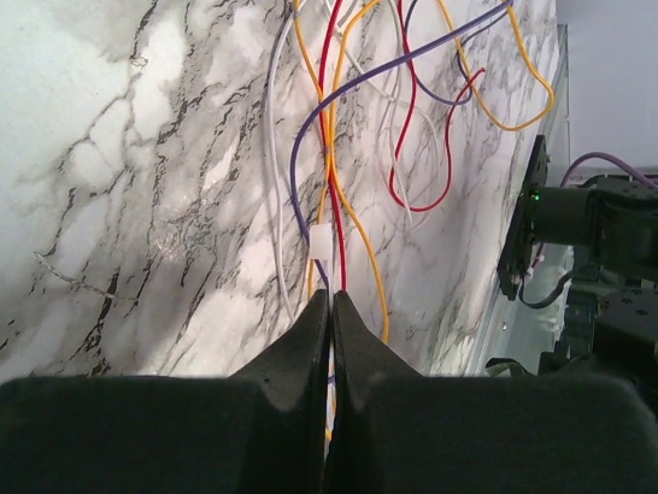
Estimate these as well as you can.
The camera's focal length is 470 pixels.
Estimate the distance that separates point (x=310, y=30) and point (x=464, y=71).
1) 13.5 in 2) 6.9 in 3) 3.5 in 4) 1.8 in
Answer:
2)
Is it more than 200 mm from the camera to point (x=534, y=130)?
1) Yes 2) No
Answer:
1)
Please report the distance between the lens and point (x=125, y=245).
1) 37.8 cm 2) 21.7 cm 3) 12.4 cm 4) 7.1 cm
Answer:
3)
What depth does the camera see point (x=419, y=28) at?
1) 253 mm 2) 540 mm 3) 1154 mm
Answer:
1)
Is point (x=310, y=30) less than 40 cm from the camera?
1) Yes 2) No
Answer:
1)
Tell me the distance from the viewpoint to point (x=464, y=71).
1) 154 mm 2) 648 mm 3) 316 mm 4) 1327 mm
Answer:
3)
